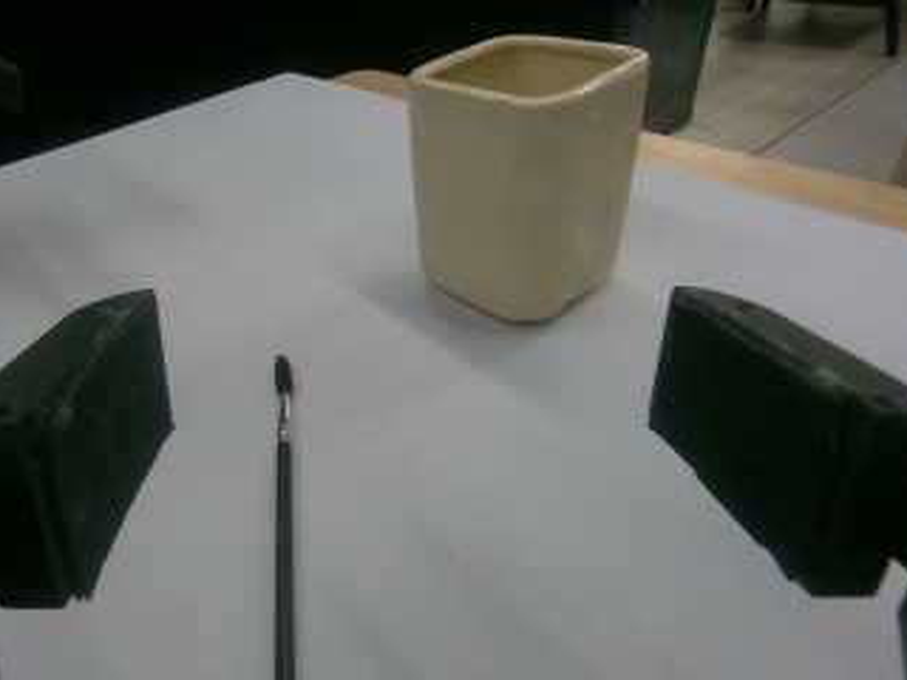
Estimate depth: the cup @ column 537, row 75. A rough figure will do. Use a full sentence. The camera sees the cup @ column 537, row 75 at a depth of 297 mm.
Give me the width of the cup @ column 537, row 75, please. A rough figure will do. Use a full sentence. A grasp on the cup @ column 537, row 75 requires a jaw opening of about 96 mm.
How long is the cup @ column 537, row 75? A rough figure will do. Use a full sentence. Based on the photo, the length of the cup @ column 537, row 75 is estimated at 134 mm.
